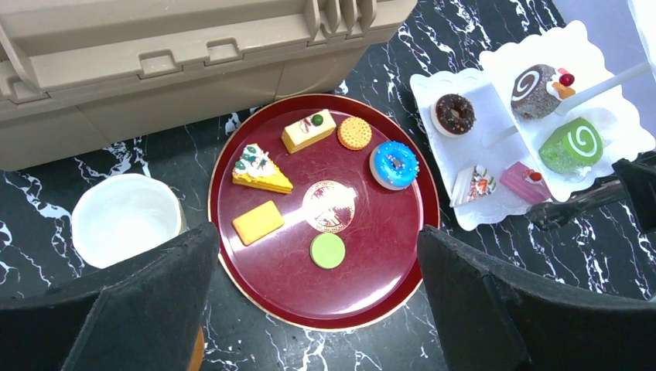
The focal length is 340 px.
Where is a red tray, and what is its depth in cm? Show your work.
Location: (338, 299)
Edges: (287, 321), (356, 101)
Size in the image = sqrt((356 - 287)**2 + (321 - 101)**2) = 231 px
Physical size ~ 30.0 cm
Depth = focal length * physical size / size in the image = 340 * 30.0 / 231 = 44.2 cm
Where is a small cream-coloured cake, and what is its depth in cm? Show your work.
Location: (310, 129)
Edges: (284, 142), (332, 118)
Size in the image = sqrt((332 - 284)**2 + (142 - 118)**2) = 54 px
Physical size ~ 7.0 cm
Depth = focal length * physical size / size in the image = 340 * 7.0 / 54 = 44.1 cm
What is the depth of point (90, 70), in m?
0.23
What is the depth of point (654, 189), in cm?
33.6
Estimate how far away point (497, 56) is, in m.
0.39
